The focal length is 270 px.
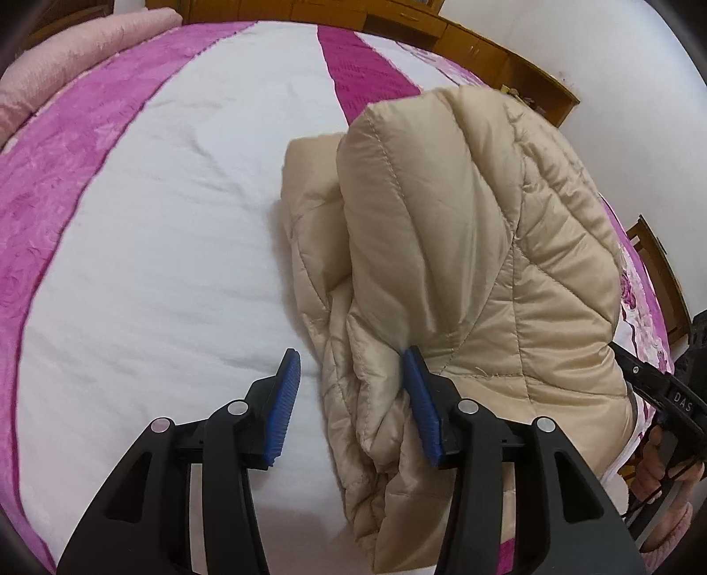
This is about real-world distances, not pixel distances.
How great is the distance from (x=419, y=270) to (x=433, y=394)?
0.05 m

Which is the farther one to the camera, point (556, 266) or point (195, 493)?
point (556, 266)

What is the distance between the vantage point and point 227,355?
129 millimetres

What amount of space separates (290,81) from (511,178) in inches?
14.68

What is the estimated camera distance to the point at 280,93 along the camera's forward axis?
28.4cm

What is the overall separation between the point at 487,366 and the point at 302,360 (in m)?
0.09

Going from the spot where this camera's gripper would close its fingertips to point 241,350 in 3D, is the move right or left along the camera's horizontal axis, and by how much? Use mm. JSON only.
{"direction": "left", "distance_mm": 58}

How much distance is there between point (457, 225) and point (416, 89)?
50.2cm

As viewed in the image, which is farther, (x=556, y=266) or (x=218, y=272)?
(x=218, y=272)

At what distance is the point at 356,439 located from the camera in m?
0.11

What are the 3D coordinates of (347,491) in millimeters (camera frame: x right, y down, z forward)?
(-2, 94, 103)

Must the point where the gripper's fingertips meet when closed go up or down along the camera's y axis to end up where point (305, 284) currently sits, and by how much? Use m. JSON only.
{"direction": "up", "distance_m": 0.037}

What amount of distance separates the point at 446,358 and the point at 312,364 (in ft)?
0.22

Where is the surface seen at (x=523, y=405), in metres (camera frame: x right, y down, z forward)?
(0.083, 0.056, 0.105)

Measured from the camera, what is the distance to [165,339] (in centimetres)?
12.3

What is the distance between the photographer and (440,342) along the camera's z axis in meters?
0.11

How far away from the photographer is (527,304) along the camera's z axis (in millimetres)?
113

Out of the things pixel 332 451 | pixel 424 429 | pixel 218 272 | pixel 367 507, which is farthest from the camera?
pixel 218 272

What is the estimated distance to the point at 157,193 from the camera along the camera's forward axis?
168 millimetres

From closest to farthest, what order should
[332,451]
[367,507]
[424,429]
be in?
[424,429] → [367,507] → [332,451]

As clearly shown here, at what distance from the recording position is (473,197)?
102 millimetres

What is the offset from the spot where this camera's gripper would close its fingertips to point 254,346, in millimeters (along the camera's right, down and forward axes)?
(-51, -5, 6)

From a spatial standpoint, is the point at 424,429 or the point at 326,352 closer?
the point at 424,429

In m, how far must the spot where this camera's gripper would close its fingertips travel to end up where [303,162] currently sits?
0.11

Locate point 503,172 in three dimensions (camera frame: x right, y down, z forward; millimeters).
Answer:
(70, -54, 104)

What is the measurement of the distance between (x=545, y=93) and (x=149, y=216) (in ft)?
7.84

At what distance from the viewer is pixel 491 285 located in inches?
4.27
